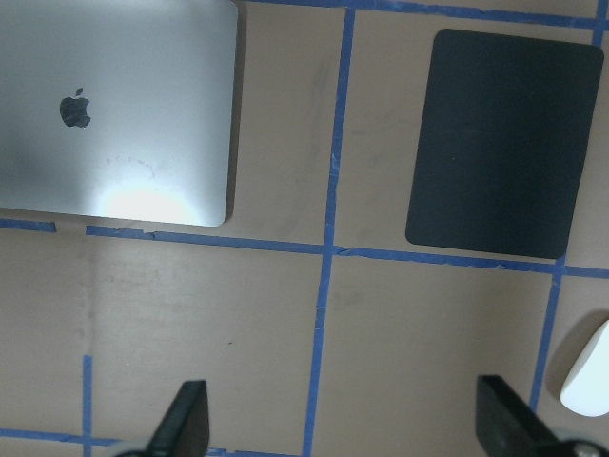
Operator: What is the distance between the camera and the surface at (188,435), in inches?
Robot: 4.8
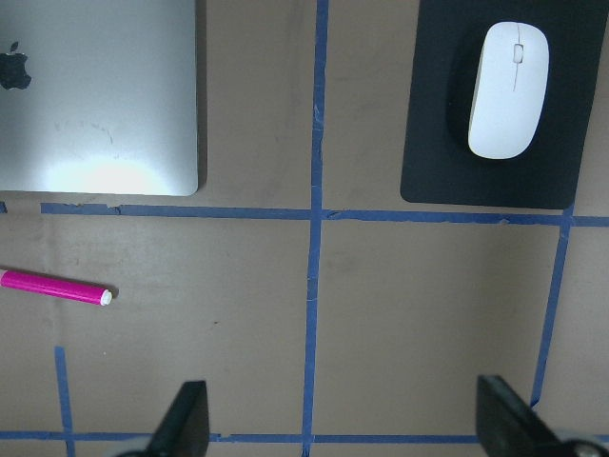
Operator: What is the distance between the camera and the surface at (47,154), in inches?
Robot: 15.1
